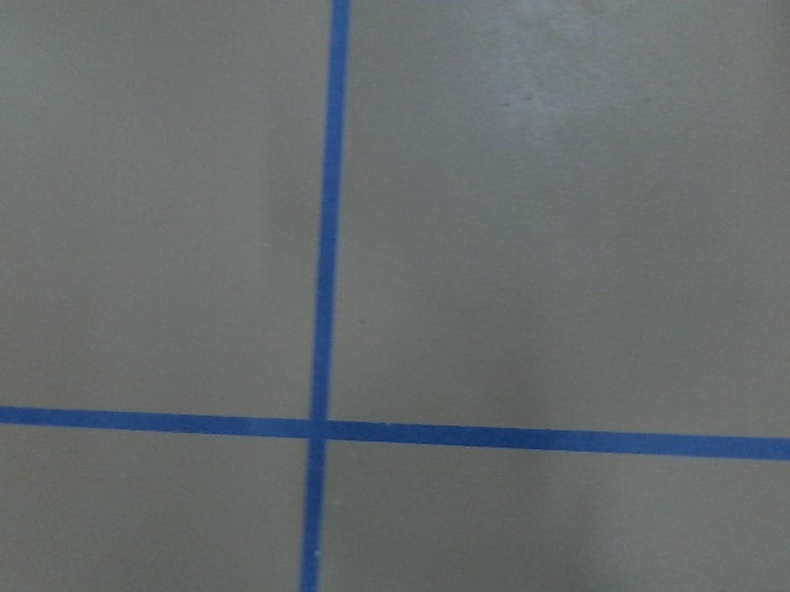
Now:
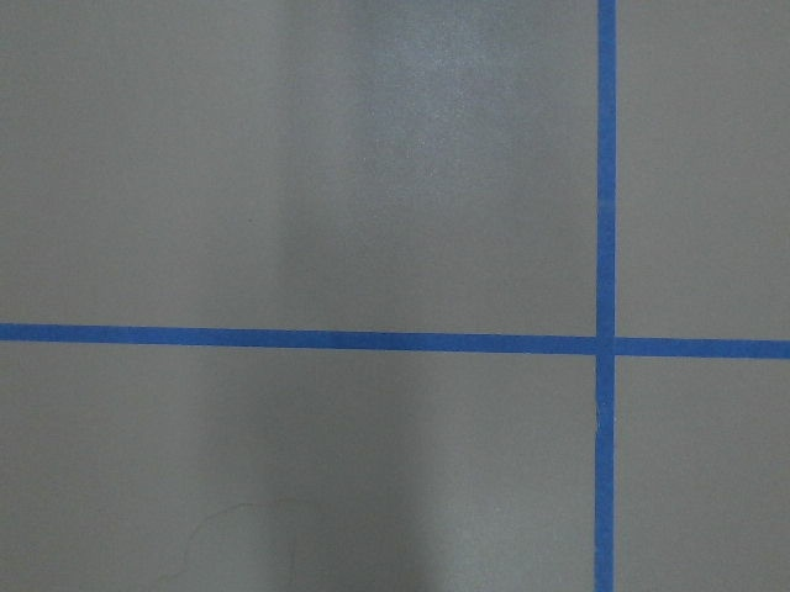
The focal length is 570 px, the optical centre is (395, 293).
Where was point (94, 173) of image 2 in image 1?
[525, 246]
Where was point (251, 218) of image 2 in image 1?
[731, 299]
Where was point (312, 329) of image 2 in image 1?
out of view
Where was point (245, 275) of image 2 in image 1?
[726, 369]
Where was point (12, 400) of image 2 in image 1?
[438, 512]
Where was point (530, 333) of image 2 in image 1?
out of view
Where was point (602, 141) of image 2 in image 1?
out of view
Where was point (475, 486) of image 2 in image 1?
out of view
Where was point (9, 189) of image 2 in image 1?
[420, 266]
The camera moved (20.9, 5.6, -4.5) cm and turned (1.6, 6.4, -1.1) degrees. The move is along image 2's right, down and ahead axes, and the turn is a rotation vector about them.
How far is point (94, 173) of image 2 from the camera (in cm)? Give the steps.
Match in image 1: (525, 246)
Lens distortion: small
Without the rotation = (525, 246) rotated by (-1.6, -6.4, 1.1) degrees = (460, 265)
Shift in x = 460 - 94 = 366 px
Pixels from centre = 460 - 395 = 65 px
Depth = (focal length · move right - pixels from centre · move ahead) / shift = (570 · 20.9 - 65 · (-4.5)) / 366 = (11913 - (-292.5)) / 366 = 12205.5 / 366 = 33.3 cm
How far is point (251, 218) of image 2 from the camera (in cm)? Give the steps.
Match in image 1: (731, 299)
Lens distortion: small
Without the rotation = (731, 299) rotated by (-1.6, -6.4, 1.1) degrees = (650, 320)
Shift in x = 650 - 251 = 399 px
Pixels from centre = 650 - 395 = 255 px
Depth = (focal length · move right - pixels from centre · move ahead) / shift = (570 · 20.9 - 255 · (-4.5)) / 399 = (11913 - (-1147.5)) / 399 = 13060.5 / 399 = 32.7 cm
